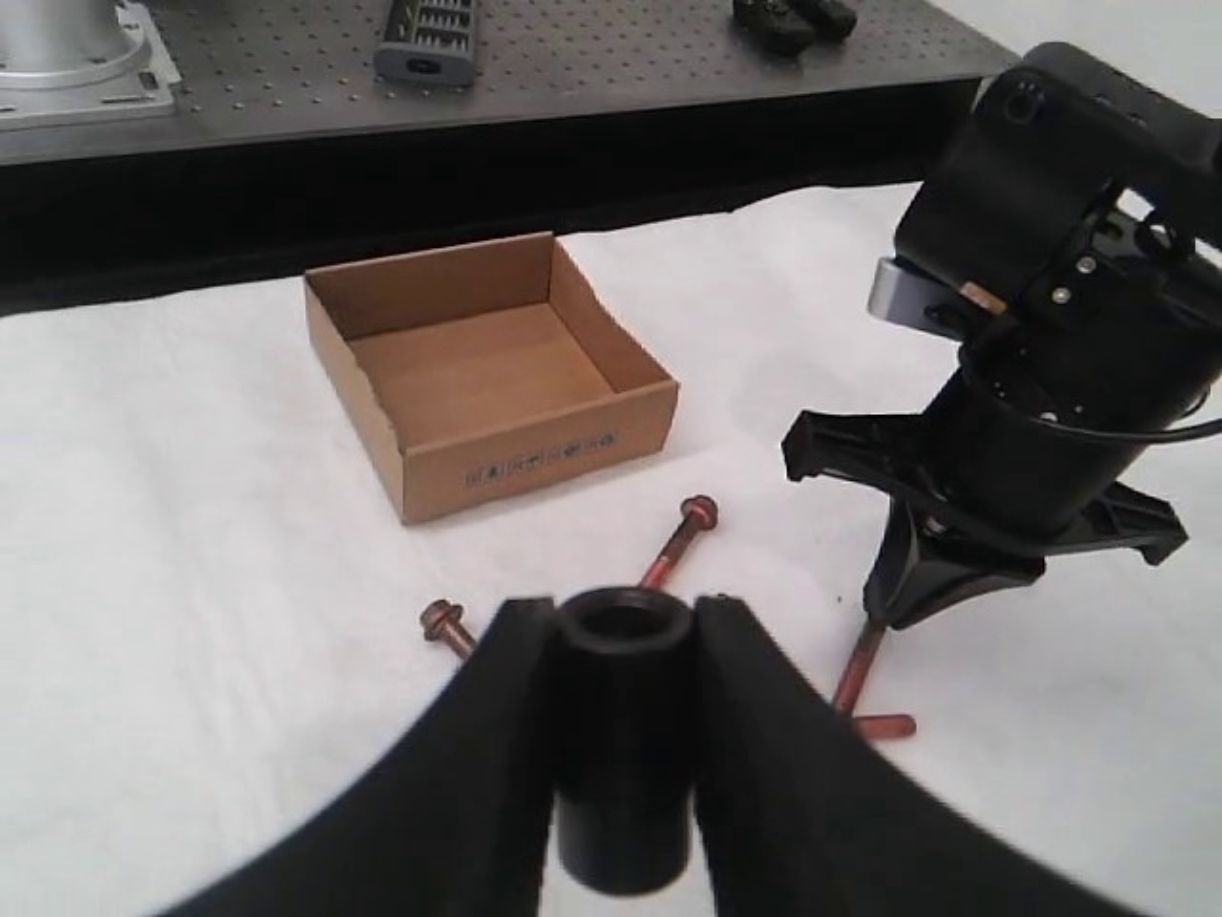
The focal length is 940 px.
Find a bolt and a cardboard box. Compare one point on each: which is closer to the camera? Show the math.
Bolt: at (440, 619), depth ≈ 39.8 cm
Cardboard box: at (489, 383), depth ≈ 53.1 cm
Depths: 39.8 < 53.1
Closer: bolt
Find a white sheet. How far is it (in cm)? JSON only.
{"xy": [214, 581], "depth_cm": 41.2}
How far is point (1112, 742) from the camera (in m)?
0.421
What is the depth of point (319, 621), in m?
0.405
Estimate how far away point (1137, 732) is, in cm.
42.6
